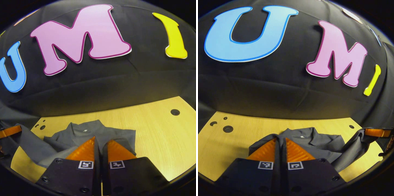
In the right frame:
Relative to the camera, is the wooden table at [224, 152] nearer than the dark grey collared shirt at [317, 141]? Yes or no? Yes.
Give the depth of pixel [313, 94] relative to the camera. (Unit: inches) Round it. 16 inches.
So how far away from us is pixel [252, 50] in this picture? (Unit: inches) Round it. 8 inches.
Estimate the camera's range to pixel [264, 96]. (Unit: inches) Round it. 14 inches.
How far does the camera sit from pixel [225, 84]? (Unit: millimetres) 255 millimetres.
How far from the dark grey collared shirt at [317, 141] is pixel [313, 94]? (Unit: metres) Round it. 0.26 metres.
